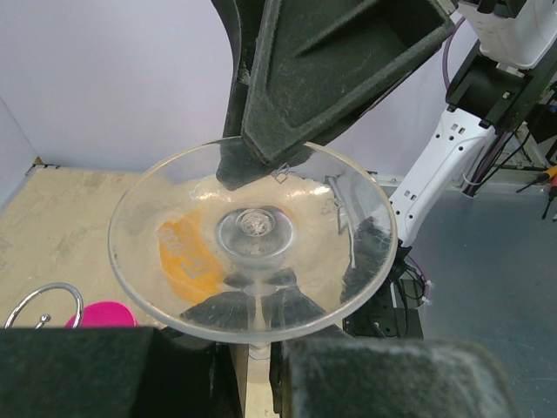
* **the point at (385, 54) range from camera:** 11.0cm
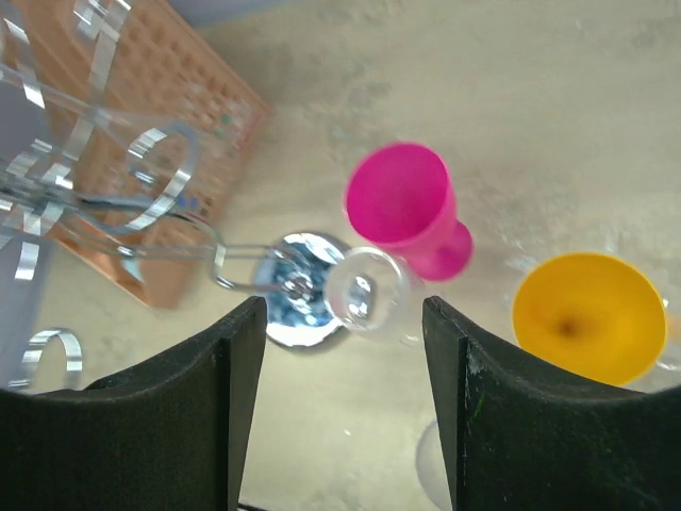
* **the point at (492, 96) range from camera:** 47.9cm
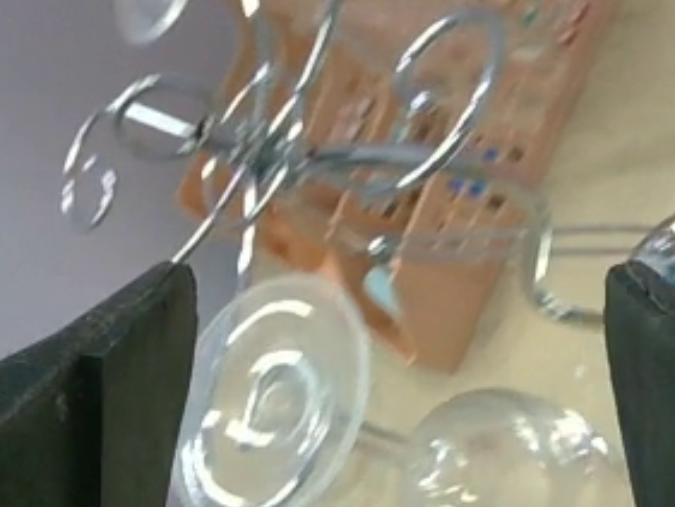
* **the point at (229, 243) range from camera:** 94.1cm
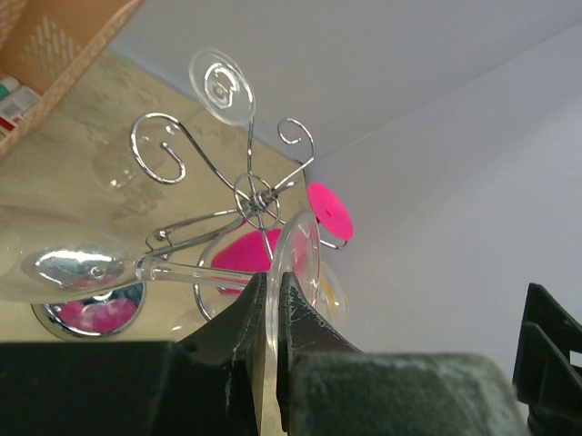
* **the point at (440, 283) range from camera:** 82.9cm
